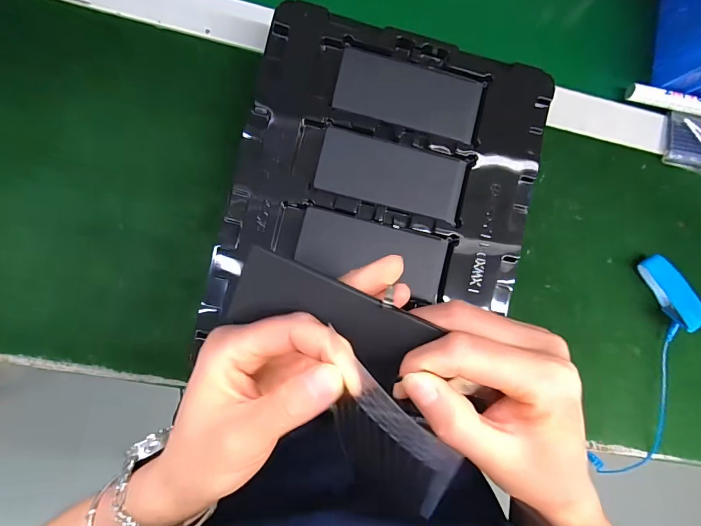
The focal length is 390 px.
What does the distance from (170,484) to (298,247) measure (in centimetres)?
16.0

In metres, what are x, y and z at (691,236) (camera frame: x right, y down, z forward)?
(0.340, -0.026, 0.387)

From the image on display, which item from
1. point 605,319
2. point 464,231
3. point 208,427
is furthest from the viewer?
point 605,319

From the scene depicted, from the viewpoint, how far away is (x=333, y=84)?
0.288 m

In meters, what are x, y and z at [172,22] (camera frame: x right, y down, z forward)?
(-0.154, -0.209, 0.337)

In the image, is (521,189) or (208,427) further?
(521,189)

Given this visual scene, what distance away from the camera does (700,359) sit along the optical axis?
39.3 cm

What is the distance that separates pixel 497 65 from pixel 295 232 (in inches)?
7.83

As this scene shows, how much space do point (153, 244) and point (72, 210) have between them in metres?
0.069

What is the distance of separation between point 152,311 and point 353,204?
0.194 m

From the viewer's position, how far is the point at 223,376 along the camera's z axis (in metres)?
0.183

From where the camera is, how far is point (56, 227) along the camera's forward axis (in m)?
0.323

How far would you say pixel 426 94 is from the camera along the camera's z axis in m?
0.295

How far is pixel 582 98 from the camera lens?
37.9cm

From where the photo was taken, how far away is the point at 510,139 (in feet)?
0.965

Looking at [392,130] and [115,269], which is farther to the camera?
[115,269]

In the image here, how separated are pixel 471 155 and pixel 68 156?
0.330 meters

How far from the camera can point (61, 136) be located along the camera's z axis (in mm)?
323

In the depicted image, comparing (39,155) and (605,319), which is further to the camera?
(605,319)

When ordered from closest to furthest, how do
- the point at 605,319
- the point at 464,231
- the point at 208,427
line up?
the point at 208,427, the point at 464,231, the point at 605,319

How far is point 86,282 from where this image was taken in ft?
1.068

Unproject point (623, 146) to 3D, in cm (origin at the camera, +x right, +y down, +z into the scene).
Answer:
(27.0, -11.5, 38.5)

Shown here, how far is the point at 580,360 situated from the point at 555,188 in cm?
16.6
